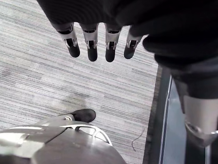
how far away is the grey striped floor located at (24, 47) from the camera in this shot
Measure in inches. Number only.
22.5
how far away is pixel (48, 42) from the camera in this shot
Measure in inches. Number only.
23.6
how far away is pixel (68, 141) from the camera in this shot
Measure in inches. Number only.
5.7
how far away is pixel (69, 5) from the camera in this shot
Measure in inches. Number only.
2.8
how far away is pixel (8, 62) from the camera in this shot
Measure in inches. Number only.
21.4
